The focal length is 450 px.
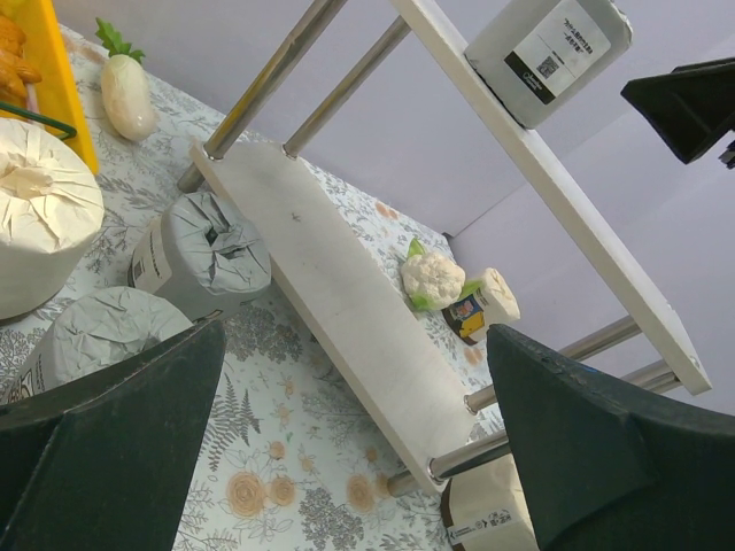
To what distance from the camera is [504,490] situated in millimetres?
523

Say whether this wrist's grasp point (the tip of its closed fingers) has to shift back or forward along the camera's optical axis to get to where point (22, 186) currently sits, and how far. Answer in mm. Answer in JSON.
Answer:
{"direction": "forward", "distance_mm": 152}

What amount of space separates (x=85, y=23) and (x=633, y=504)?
0.77 m

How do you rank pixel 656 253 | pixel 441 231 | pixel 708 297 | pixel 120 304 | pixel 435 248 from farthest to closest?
pixel 441 231 → pixel 435 248 → pixel 656 253 → pixel 708 297 → pixel 120 304

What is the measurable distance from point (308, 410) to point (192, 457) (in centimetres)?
40.6

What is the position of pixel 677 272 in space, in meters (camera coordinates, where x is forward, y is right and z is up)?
(0.806, 0.577, 0.013)

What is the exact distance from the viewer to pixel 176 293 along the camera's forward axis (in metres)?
0.38

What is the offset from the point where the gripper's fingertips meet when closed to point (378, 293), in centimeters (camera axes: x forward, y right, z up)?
(49.0, 3.0, -0.1)

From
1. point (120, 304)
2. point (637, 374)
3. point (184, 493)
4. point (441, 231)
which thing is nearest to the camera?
point (184, 493)

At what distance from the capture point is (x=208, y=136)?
67.9 centimetres

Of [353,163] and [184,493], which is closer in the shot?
[184,493]

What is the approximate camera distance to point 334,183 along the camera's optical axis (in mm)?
884

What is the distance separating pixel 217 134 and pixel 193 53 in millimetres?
244

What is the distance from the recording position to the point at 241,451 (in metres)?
0.43

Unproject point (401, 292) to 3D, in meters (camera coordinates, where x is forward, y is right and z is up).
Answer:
(0.828, 0.079, -0.023)

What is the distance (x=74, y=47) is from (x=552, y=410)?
712 mm

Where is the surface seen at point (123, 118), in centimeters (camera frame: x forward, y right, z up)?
(52.1, -27.5, 18.8)

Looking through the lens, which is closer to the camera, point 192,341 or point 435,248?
point 192,341

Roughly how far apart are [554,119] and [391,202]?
0.38 meters

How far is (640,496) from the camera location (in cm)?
6.9

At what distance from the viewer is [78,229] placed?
313mm

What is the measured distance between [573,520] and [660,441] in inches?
1.43

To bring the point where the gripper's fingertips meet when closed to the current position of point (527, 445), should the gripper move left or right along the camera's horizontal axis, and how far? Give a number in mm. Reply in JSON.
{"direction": "right", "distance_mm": 45}

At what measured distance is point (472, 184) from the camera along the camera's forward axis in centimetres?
104.8

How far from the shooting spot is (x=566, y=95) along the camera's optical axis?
1.367ft

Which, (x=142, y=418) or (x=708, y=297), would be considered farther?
(x=708, y=297)

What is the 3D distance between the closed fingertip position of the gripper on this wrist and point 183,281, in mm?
266
